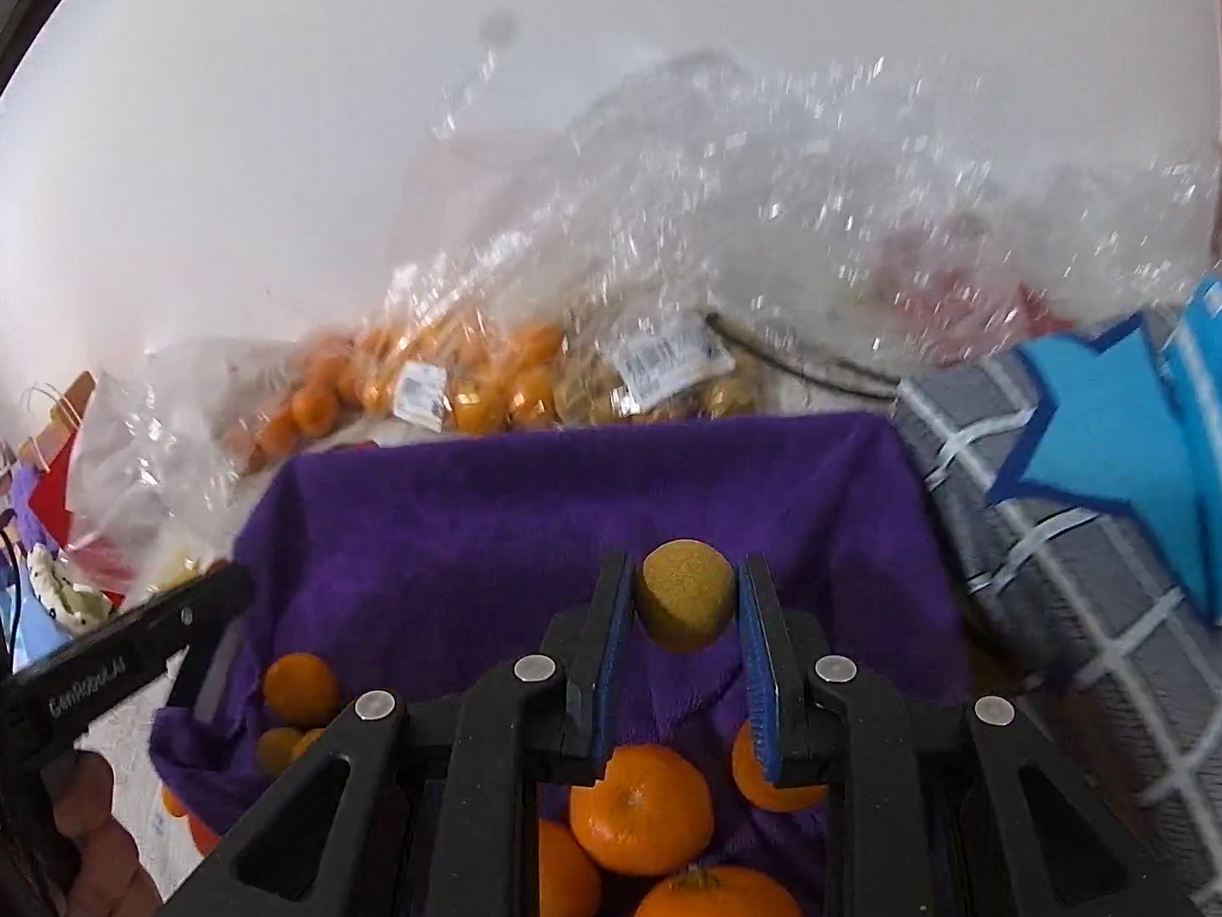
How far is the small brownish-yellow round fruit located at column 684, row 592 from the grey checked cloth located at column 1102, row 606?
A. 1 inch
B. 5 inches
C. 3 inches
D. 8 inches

B. 5 inches

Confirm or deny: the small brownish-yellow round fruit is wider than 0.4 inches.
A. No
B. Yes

B. Yes

